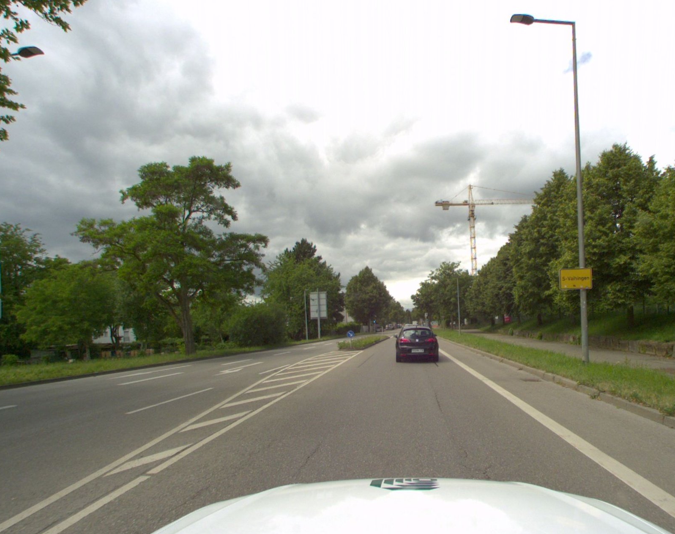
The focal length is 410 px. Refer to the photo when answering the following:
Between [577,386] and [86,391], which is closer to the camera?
[577,386]

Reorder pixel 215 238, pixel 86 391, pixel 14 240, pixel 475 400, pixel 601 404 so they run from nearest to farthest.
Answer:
pixel 601 404, pixel 475 400, pixel 86 391, pixel 215 238, pixel 14 240

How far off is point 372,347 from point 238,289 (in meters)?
9.51

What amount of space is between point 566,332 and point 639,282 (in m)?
8.65

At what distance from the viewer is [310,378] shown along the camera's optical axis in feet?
38.2

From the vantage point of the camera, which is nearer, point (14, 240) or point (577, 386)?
point (577, 386)

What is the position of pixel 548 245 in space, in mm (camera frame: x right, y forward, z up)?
(16414, 30209, 1695)

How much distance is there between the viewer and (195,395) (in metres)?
9.45

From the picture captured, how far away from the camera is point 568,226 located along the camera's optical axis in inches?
933

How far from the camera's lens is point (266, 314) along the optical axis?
3289 cm

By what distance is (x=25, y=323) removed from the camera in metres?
57.4

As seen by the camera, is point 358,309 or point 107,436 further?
point 358,309

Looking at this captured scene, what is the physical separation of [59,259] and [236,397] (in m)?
79.5

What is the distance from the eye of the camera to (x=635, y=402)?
5863 millimetres

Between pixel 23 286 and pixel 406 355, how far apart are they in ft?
244

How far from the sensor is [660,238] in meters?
14.8

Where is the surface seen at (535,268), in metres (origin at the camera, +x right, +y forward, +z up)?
(15.76, 30.78, -0.07)

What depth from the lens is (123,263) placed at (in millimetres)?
28299

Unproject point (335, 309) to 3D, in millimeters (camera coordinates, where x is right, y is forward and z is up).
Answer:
(105, 67469, -6954)

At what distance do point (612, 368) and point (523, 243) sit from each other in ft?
87.3

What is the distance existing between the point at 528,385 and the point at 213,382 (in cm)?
838

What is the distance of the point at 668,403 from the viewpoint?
17.0 feet

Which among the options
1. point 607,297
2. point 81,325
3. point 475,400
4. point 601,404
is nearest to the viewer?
point 601,404
